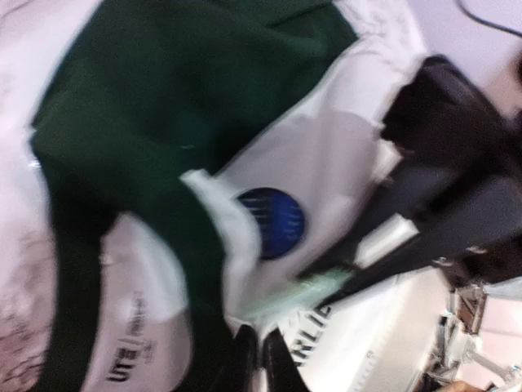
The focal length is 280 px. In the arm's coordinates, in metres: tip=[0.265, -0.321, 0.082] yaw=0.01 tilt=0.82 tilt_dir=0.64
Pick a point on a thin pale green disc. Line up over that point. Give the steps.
Thin pale green disc: pixel (297, 292)
Going straight down, the gripper lands at: (192, 296)
Error right in the image ≈ 0.000 m
Error up in the image ≈ 0.021 m
Image right, in the arm's axes = (cos(yaw), sin(yaw)) = (cos(0.01), sin(0.01)) = (1.000, 0.010)
Image up, in the arm's axes = (-sin(yaw), cos(yaw)) = (-0.010, 1.000)
Move = error right × image right + error up × image up = 0.000 × (1.000, 0.010) + 0.021 × (-0.010, 1.000) = (0.000, 0.021) m
Target = tip + move = (0.265, -0.321) + (0.000, 0.021) = (0.265, -0.300) m
Distance to move = √(0.000² + 0.021²) = 0.021 m
Lined up before the move (within 0.02 m)? 0.021 ≥ 0.02, so no
